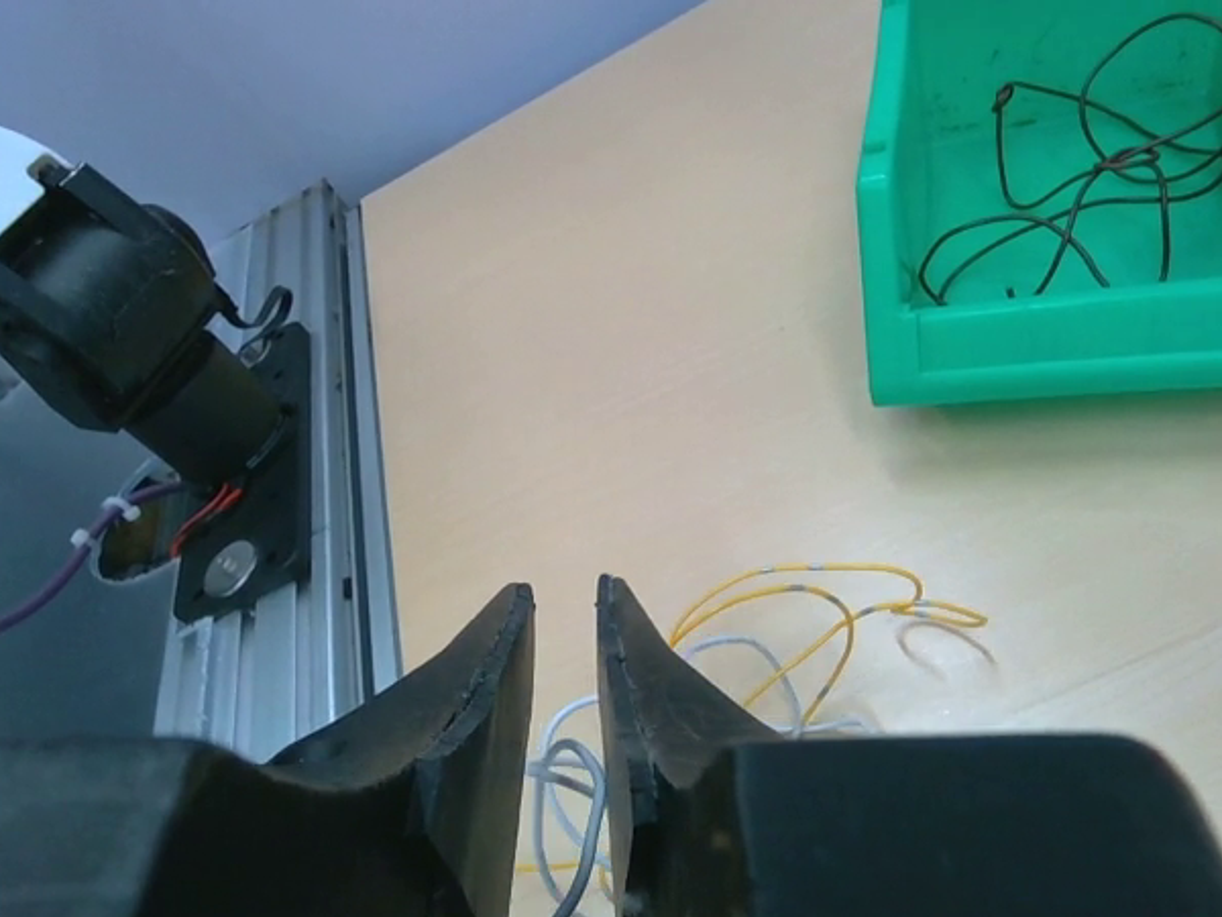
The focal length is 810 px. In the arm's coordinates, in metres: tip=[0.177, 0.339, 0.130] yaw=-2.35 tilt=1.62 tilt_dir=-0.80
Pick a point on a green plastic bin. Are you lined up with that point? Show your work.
Green plastic bin: at (1143, 335)
Going straight down, the gripper lands at: (723, 813)
Offset right in the image: about 0.142 m
Offset up in the image: about 0.090 m
Image right, in the arm's axes = (cos(yaw), sin(yaw)) = (cos(-2.35), sin(-2.35)) = (-0.703, -0.711)
Image up, in the arm's axes = (-sin(yaw), cos(yaw)) = (0.711, -0.703)
Move = offset right * image right + offset up * image up = 0.142 * (-0.703, -0.711) + 0.090 * (0.711, -0.703) = (-0.036, -0.164) m
Goal = tip + move = (0.177, 0.339) + (-0.036, -0.164) = (0.141, 0.175) m
Distance to move = sqrt((-0.036)^2 + (-0.164)^2) = 0.168 m
Lined up (within 0.02 m)? 0.168 >= 0.02, so no
